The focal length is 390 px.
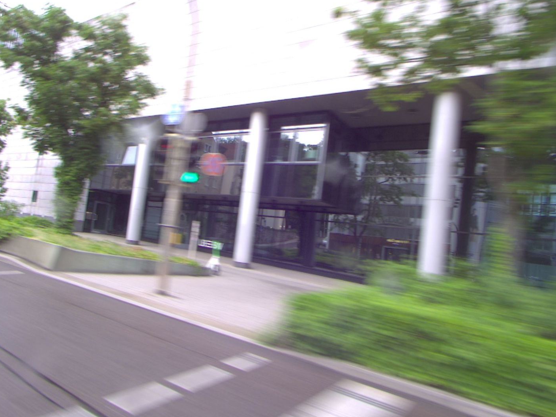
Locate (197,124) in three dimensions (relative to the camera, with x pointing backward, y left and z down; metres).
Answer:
(-7.71, 1.59, -1.60)

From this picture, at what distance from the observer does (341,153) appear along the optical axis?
18167mm

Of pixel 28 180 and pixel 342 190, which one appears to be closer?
pixel 342 190

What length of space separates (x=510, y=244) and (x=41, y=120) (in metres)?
15.5

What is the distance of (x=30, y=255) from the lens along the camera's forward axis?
8.27 meters

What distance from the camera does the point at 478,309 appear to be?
6.49 m

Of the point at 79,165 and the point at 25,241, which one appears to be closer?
the point at 25,241

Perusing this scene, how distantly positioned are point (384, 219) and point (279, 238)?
5.27 meters

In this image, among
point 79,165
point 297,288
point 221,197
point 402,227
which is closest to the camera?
point 297,288

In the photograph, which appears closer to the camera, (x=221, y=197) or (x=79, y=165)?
(x=79, y=165)

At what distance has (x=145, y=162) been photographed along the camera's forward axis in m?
20.6

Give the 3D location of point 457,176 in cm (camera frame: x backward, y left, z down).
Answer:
(-1513, -679, -115)

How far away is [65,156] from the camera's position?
43.7 feet

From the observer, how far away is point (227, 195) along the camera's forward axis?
59.8ft

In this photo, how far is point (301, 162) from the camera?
53.5 ft

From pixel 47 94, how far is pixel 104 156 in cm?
276

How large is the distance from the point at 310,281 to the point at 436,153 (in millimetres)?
6291

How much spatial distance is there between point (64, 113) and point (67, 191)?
8.42ft

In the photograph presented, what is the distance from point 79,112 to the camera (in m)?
12.5

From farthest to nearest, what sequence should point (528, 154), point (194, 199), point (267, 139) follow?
point (194, 199) > point (267, 139) > point (528, 154)

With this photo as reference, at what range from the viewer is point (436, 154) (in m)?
12.6

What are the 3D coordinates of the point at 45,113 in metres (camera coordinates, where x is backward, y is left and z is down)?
(-12.65, 7.67, -3.00)

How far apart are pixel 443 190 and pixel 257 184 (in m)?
7.33
